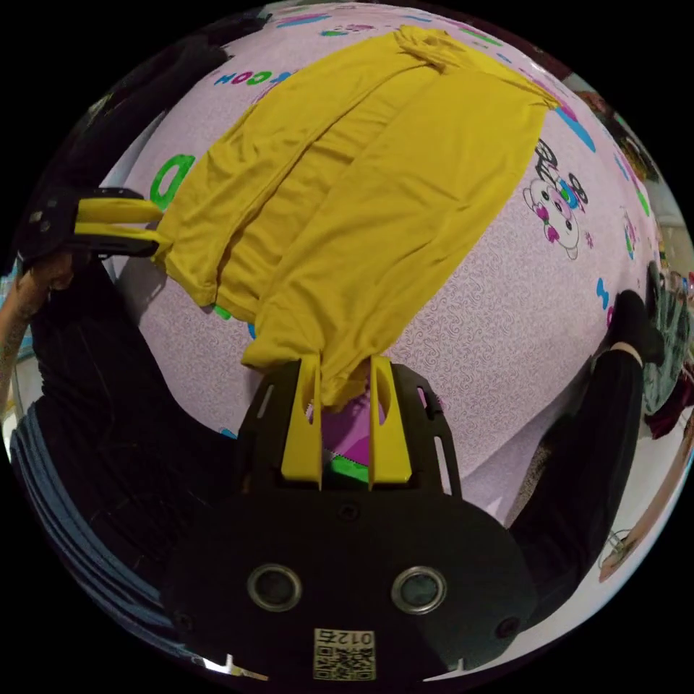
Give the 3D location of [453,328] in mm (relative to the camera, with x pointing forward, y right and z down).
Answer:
(160, 94, -22)

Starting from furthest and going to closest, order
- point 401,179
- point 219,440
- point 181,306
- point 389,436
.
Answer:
1. point 219,440
2. point 181,306
3. point 401,179
4. point 389,436

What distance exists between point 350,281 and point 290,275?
4.8 centimetres

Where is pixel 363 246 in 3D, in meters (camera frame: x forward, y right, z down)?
(0.142, 0.015, -0.081)

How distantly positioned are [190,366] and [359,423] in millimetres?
199

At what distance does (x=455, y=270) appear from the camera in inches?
5.80

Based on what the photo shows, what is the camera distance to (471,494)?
216 mm

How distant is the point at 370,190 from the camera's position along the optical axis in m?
0.130

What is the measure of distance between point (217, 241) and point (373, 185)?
0.140 m

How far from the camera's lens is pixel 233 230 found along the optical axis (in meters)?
0.136

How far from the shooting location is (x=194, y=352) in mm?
187

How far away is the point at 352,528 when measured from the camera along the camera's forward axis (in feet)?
0.132

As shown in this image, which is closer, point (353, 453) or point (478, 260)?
point (478, 260)

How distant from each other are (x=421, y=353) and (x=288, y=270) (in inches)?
5.14

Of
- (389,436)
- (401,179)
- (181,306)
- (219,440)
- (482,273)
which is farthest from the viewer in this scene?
(219,440)

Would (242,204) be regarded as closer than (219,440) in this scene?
Yes

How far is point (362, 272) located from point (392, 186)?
79 mm

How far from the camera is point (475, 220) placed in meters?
0.128

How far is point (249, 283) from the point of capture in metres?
0.157

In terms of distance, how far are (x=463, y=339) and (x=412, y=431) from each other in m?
0.127

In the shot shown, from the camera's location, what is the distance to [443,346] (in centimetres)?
16.5

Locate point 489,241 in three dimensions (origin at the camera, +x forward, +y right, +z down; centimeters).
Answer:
(13.5, 12.8, -9.8)

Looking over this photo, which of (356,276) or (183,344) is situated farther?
(183,344)
